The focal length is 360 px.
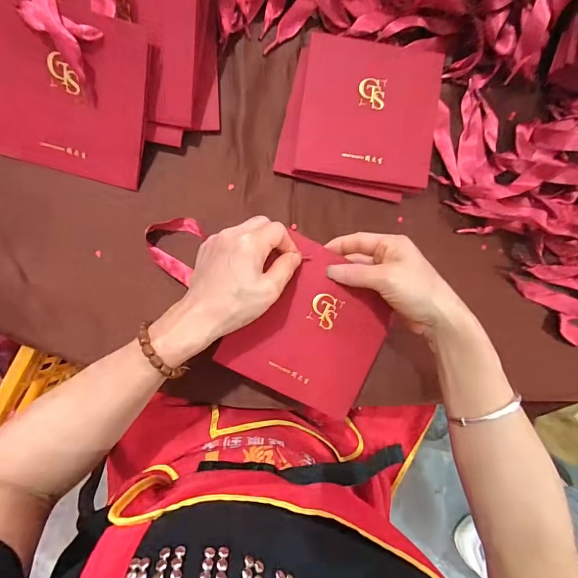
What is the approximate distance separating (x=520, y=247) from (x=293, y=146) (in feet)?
0.894

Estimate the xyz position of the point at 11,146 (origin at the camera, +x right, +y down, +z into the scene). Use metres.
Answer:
(-0.259, -0.133, 0.336)

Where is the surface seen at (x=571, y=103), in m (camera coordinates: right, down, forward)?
(0.315, -0.206, 0.402)

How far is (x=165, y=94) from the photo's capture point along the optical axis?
341 mm

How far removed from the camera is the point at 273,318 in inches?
13.01

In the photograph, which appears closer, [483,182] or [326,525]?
[326,525]

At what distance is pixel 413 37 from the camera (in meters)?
0.386

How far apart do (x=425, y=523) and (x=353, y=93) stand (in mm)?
986

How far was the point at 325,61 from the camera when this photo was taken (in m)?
0.360

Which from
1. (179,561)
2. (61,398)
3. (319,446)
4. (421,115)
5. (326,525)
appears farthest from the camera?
(319,446)

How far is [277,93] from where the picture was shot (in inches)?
15.11

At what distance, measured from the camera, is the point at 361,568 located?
191 mm

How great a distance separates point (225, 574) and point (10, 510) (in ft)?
0.553

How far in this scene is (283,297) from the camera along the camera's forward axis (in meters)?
0.332

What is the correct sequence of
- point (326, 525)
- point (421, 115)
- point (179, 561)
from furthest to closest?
point (421, 115), point (326, 525), point (179, 561)

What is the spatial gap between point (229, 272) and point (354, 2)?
1.071 feet

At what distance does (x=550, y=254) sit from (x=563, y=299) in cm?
5.2

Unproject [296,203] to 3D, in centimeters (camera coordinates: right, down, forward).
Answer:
(0.8, -9.0, 38.0)

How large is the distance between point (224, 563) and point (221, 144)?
35.0 cm

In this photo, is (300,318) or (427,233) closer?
(300,318)

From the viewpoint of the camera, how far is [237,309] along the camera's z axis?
0.267 metres

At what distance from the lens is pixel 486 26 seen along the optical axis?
0.370m

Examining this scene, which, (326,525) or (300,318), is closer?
(326,525)
